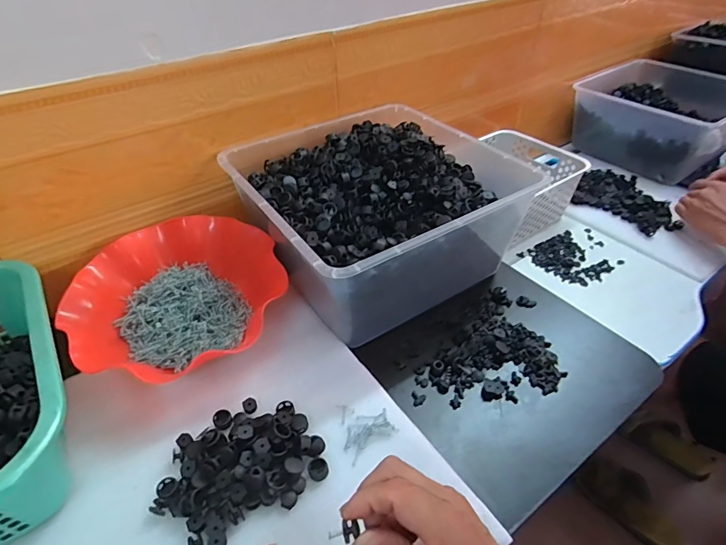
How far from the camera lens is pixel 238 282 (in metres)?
0.544

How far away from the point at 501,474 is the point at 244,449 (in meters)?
0.228

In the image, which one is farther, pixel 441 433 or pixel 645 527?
pixel 645 527

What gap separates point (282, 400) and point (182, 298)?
0.175m

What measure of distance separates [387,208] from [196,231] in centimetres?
24.1

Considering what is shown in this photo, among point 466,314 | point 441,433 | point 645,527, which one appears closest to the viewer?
point 441,433

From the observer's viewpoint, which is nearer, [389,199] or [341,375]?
[341,375]

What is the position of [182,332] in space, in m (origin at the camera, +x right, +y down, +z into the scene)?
(-0.197, 0.066, 0.474)

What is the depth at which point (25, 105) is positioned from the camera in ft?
1.425

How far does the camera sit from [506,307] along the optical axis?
0.539 metres

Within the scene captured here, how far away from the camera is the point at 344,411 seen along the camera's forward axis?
422 mm

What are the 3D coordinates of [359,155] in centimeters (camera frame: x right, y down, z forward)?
(-0.5, -15.5, 57.7)

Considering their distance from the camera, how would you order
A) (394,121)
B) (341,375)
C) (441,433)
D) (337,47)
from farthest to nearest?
(394,121) > (337,47) > (341,375) > (441,433)

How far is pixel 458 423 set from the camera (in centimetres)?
42.1

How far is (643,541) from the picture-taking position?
104.0 cm

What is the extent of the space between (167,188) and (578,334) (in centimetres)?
53.0

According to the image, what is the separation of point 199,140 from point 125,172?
9.5 cm

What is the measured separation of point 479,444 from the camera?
40.6 cm

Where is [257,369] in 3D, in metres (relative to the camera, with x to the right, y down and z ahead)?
(-0.112, 0.103, 0.461)

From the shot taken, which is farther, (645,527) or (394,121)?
(645,527)

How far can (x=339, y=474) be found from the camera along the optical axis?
38.1cm

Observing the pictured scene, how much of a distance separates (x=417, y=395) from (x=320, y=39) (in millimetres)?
467

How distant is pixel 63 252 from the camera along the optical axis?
516 millimetres
